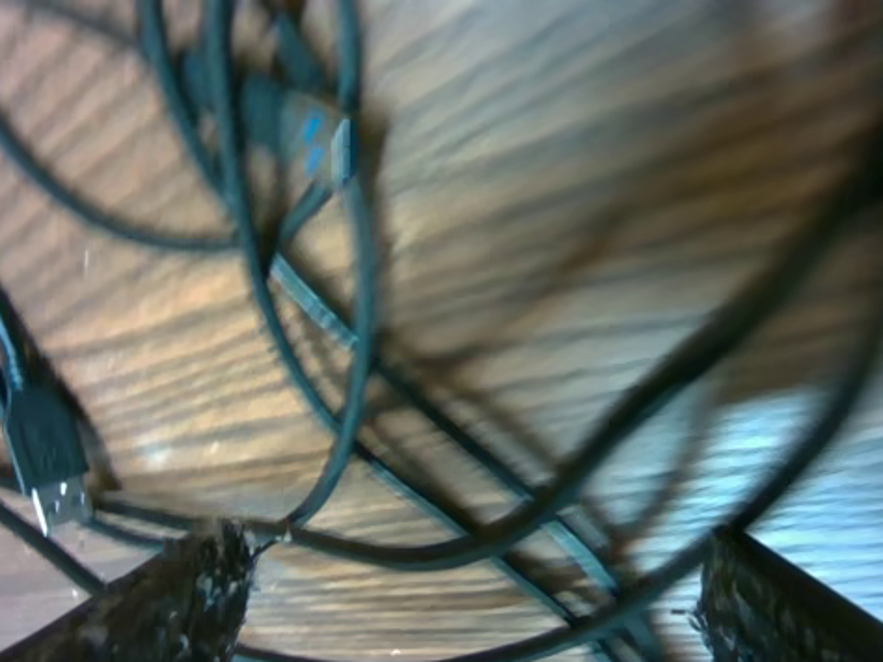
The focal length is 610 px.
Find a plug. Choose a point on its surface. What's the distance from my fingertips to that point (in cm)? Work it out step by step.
Where the fingertips would meet: at (483, 554), depth ~ 9.5 cm
Plug: at (40, 427), depth ~ 16.6 cm
Ahead = object depth - fingertip depth = 16.6 - 9.5 = 7.1 cm
Right of the fingertips ~ -12.3 cm
Down from the fingertips ~ -0.8 cm
Total distance = sqrt(ahead**2 + right**2 + down**2) = sqrt(7.1**2 + (-12.3)**2 + (-0.8)**2) = 14.2 cm
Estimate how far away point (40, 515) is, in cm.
16.9
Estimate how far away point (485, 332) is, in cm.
12.3
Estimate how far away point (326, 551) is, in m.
0.164
